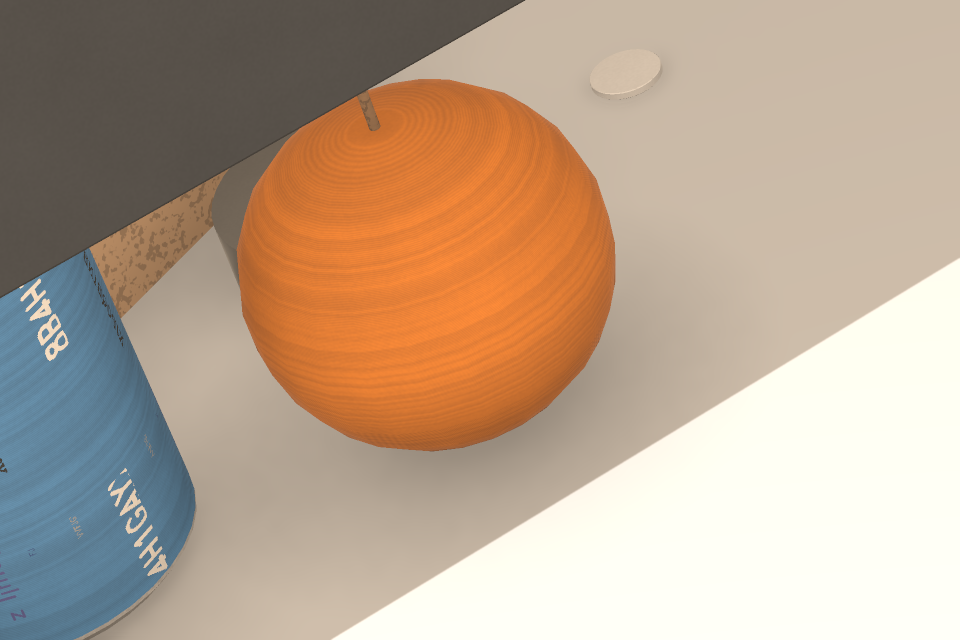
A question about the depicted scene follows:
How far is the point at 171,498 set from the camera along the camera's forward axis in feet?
2.691

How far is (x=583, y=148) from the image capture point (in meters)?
0.908

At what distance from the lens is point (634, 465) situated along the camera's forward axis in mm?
810

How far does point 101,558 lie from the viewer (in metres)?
0.804

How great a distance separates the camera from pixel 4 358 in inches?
30.31

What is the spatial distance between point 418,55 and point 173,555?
0.179 m

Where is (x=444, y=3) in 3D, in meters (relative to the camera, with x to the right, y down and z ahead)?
(-0.006, -0.058, 0.681)

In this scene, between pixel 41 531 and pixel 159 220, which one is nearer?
pixel 41 531

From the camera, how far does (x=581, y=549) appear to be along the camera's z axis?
2.602 feet

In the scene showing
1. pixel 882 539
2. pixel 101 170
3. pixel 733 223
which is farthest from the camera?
pixel 733 223

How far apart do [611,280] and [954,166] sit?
0.314 feet

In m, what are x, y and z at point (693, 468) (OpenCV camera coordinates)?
(0.046, 0.032, 0.803)

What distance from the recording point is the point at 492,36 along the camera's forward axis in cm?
95.8

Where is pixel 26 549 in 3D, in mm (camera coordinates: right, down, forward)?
(-96, 49, 794)

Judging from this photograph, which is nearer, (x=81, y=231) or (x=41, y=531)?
(x=81, y=231)

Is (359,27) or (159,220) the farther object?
(159,220)

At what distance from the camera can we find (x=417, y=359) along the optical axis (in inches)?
30.95

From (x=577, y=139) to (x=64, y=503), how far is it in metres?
0.183

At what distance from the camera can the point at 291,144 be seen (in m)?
0.814

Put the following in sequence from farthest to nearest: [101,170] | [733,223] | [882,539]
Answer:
1. [733,223]
2. [882,539]
3. [101,170]

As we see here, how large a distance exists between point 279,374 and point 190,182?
144 mm

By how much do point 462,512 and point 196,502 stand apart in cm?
6.7

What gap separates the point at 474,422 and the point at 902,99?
151mm
